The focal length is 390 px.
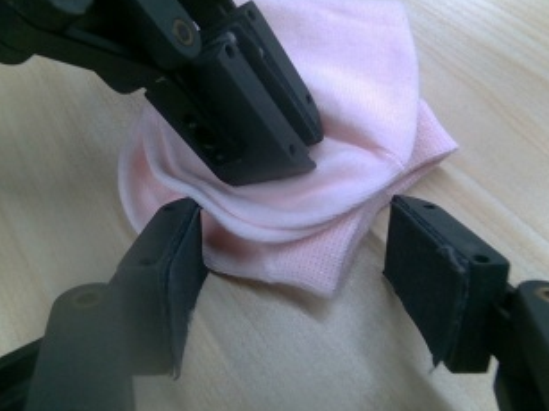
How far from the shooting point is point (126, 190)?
114 millimetres

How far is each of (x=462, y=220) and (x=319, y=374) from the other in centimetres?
6.3

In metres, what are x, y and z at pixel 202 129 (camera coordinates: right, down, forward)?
(-0.016, -0.017, 0.085)

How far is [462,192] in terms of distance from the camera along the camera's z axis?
0.124 metres

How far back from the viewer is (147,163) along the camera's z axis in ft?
0.364

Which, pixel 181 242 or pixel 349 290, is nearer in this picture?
pixel 181 242

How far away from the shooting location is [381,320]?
10.3 cm

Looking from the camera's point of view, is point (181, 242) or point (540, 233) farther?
point (540, 233)

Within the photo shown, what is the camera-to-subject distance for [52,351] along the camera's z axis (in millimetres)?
51

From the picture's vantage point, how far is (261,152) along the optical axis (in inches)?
3.50

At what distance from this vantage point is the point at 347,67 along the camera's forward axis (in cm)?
11.3

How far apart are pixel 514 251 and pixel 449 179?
0.028m

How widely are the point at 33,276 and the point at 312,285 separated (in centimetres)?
7.9

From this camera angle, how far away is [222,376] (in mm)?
96

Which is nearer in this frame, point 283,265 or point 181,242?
point 181,242

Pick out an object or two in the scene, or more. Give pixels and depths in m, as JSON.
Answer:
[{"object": "cloth", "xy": [347, 70], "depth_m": 0.114}]

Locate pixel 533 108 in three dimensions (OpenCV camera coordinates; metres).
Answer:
(0.094, -0.035, 0.142)

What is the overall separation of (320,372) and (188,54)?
79mm
